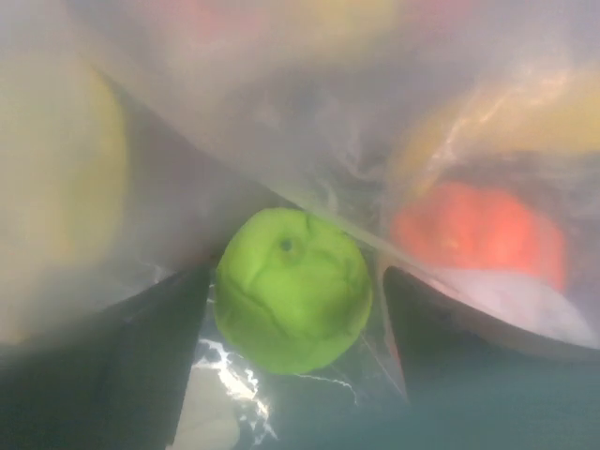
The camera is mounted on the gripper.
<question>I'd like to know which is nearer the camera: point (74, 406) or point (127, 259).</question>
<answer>Point (74, 406).</answer>
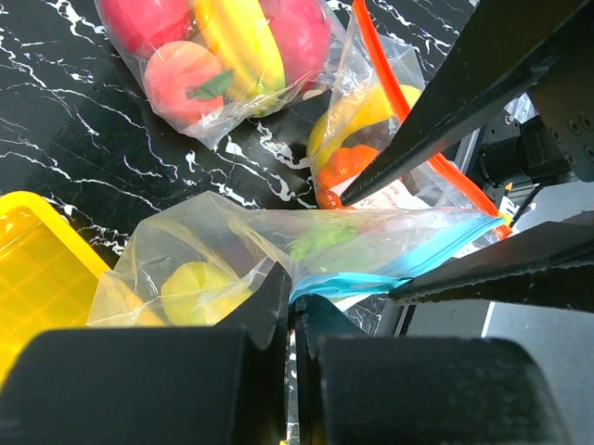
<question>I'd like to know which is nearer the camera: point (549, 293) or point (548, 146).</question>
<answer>Point (549, 293).</answer>
